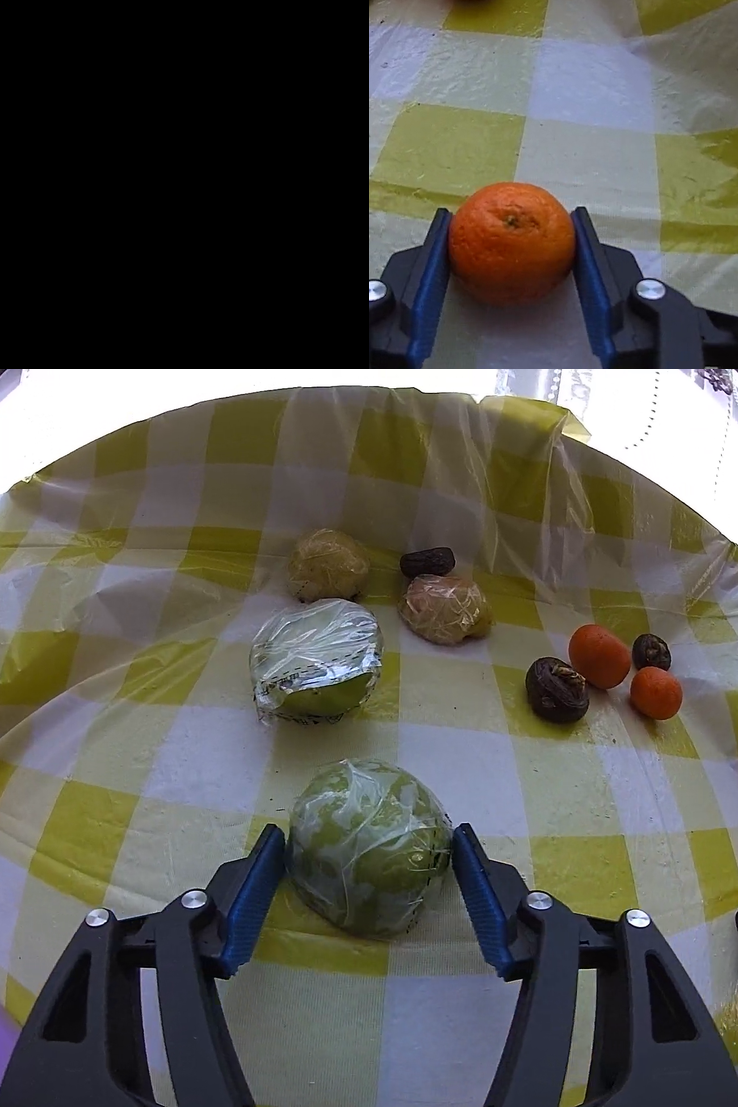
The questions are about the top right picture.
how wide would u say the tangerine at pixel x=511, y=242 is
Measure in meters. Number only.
0.036
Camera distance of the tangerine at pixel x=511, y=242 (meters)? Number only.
0.096
